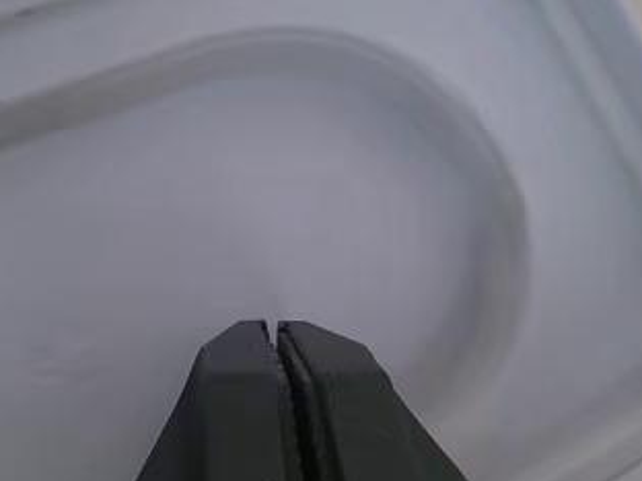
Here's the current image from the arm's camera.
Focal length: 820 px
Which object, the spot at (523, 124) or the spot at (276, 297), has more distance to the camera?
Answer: the spot at (523, 124)
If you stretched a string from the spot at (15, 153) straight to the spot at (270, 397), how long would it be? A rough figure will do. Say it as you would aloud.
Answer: five centimetres
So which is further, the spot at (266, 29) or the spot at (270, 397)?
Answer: the spot at (266, 29)
